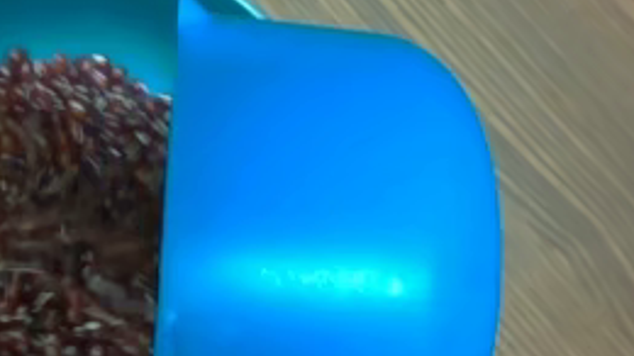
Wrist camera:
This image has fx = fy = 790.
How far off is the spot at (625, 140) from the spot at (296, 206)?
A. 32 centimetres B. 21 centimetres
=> A
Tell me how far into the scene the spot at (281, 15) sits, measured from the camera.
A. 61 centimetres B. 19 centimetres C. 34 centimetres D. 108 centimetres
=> C
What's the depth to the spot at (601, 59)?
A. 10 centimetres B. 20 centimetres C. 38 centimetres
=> C
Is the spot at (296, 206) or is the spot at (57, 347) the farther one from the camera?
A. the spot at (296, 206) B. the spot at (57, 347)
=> B
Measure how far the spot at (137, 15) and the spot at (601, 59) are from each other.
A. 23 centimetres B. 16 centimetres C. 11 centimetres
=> A
